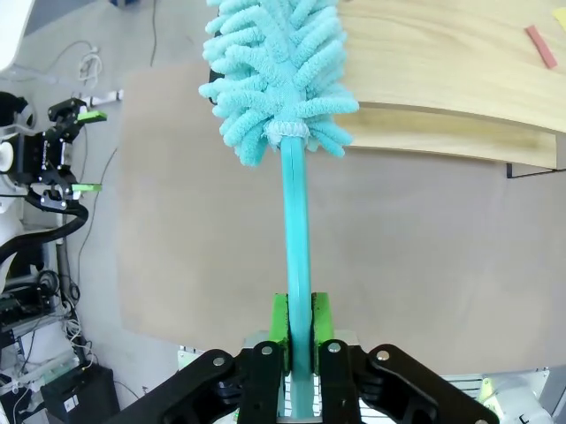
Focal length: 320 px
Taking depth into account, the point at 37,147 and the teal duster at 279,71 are forty-one centimetres apart.
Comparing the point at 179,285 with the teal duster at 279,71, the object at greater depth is the point at 179,285.
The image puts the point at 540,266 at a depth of forty-seven centimetres.
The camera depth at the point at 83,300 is one hundred seventy-six centimetres.
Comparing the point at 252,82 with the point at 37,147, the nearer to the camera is the point at 252,82.
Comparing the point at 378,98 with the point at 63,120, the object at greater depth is the point at 63,120.
